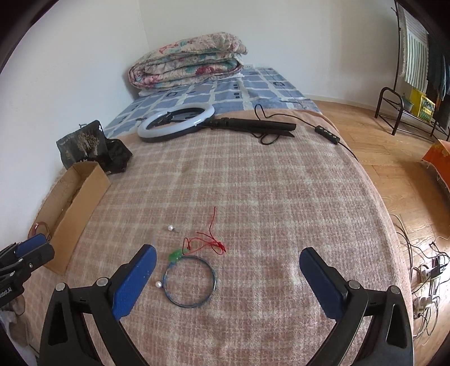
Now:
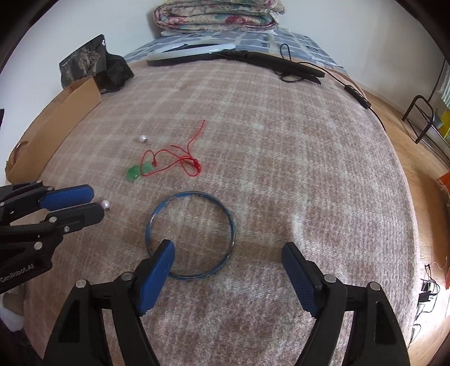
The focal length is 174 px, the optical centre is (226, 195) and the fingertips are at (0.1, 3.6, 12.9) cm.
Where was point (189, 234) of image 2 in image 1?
[228, 291]
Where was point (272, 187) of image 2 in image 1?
[273, 249]
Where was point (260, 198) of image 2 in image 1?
[267, 258]
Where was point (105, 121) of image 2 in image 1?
[125, 209]
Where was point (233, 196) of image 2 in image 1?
[250, 261]
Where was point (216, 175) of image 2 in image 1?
[236, 250]
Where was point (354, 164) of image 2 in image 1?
[329, 210]
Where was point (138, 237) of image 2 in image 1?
[193, 301]
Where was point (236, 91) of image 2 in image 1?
[230, 168]
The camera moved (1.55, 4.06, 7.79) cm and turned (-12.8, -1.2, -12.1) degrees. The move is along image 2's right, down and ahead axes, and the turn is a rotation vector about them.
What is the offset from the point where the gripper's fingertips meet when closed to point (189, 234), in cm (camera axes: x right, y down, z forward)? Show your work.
Match in image 1: (228, 291)
Lens distortion: significant, but it mostly cancels in the depth
With the camera's turn undone = (228, 291) rotated by (12.8, 1.2, 12.1) degrees = (217, 244)
Parallax in x = 217 − 189 = 28 px
Pixels from centre = 217 − 226 = -9 px
Depth = (focal length × move right − pixels from centre × move ahead) ÷ parallax = (174 × 1.55 − (-9) × 7.79) ÷ 28 = (269.7 − (-70.11)) ÷ 28 = 339.81 ÷ 28 = 12.1 cm
Right of the camera = (x − centre x) × depth ÷ focal length = (189 − 226) × 12.1 ÷ 174 = -2.6 cm
Down from the camera = (y − centre y) × depth ÷ focal length = (234 − 195) × 12.1 ÷ 174 = 2.7 cm
Offset = (right, down, depth) − fingertips = (-2.6, 2.7, 12.1) − (0.1, 3.6, 12.9) = (-2.7, -0.9, -0.8) cm
If I closed now, would that point be between the fingertips? maybe
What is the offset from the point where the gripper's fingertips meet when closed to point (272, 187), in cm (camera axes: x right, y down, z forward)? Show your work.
Match in image 1: (273, 249)
Lens distortion: too large to triangulate
Estimated depth ≈ 14.6 cm
Right of the camera ≈ 4.0 cm
Down from the camera ≈ -0.8 cm
Offset = (right, down, depth) − fingertips = (4.0, -0.8, 14.6) − (0.1, 3.6, 12.9) = (3.9, -4.4, 1.7) cm
If I closed now, would that point be between the fingertips? no
